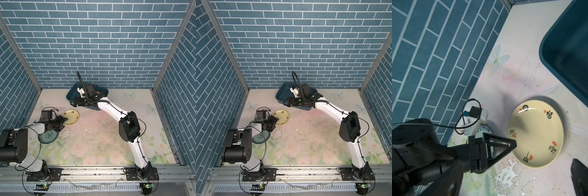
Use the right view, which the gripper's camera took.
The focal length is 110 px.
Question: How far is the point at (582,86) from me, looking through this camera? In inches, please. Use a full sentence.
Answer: The distance between the lens and the point at (582,86) is 8.0 in.

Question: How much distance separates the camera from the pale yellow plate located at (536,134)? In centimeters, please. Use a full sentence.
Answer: Looking through the camera, the pale yellow plate located at (536,134) is about 25.8 cm away.

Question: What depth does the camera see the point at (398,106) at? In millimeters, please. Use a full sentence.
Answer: The range from the camera to the point at (398,106) is 478 mm.

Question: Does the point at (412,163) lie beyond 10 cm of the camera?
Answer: Yes.

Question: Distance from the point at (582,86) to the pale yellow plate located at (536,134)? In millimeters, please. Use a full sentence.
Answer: The estimated distance from the point at (582,86) to the pale yellow plate located at (536,134) is 146 mm.

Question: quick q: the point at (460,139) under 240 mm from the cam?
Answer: No.

